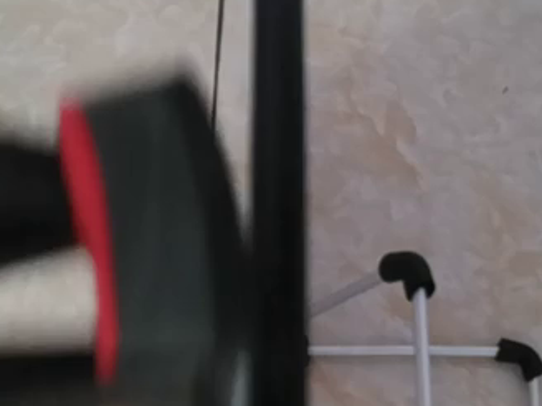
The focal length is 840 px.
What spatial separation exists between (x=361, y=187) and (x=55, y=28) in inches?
8.14

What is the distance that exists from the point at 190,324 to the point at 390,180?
34.5 cm

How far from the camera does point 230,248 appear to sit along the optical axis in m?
0.09

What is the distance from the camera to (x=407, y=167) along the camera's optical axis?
1.403 feet

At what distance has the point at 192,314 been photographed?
0.291ft

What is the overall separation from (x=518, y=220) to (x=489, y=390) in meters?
0.09

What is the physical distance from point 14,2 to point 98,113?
1.422 feet

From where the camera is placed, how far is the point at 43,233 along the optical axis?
0.11 m

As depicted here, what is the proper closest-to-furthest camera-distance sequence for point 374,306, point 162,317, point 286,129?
point 162,317 → point 374,306 → point 286,129

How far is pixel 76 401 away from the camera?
0.10 metres

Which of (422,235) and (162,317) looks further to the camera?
(422,235)

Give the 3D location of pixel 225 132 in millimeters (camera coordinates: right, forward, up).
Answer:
(-24, 446, 37)

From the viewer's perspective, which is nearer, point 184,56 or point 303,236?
point 303,236

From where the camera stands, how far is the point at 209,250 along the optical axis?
0.09 meters

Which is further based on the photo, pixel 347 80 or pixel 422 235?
pixel 347 80

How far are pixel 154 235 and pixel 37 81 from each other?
405 millimetres

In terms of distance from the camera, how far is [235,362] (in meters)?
0.09

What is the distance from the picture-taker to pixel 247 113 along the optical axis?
0.45 m

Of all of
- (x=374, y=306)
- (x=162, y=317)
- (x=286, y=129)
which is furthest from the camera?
(x=286, y=129)

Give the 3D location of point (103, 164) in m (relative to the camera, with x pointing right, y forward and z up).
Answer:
(-0.020, 0.099, 0.005)

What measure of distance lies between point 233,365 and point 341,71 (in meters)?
0.38

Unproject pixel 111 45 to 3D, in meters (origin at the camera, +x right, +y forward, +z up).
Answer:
(-0.091, 0.478, 0.091)

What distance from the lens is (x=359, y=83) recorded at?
45.1 cm
